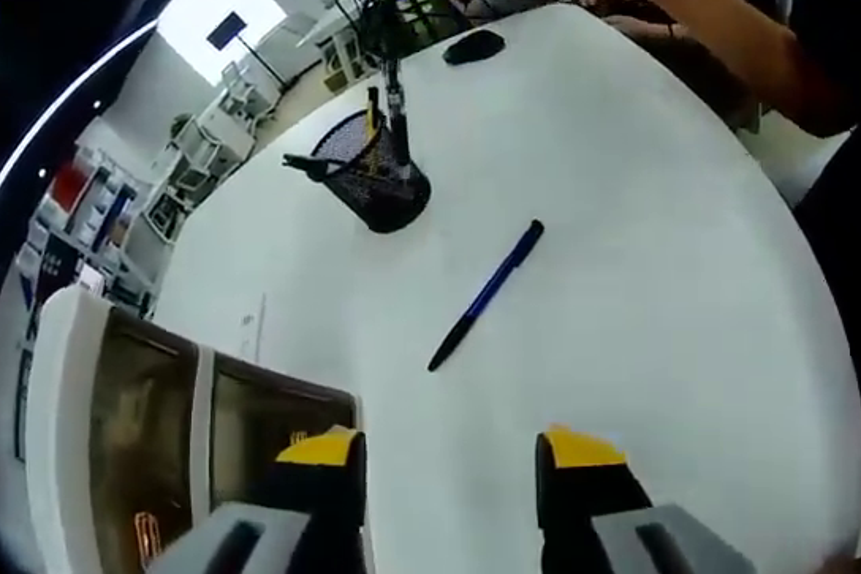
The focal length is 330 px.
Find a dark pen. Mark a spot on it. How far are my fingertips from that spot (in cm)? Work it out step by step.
Where the fingertips would meet: pixel (445, 406), depth ≈ 12.4 cm
Dark pen: pixel (531, 237), depth ≈ 25.7 cm
Forward = object depth - fingertip depth = 25.7 - 12.4 = 13.3 cm
Right of the fingertips ≈ 6.5 cm
Down from the fingertips ≈ -8.2 cm
Straight-line distance = sqrt(forward^2 + right^2 + down^2) = sqrt(13.3^2 + 6.5^2 + (-8.2)^2) = 16.9 cm
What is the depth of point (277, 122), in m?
3.193
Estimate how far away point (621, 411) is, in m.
0.179
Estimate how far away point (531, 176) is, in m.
0.291
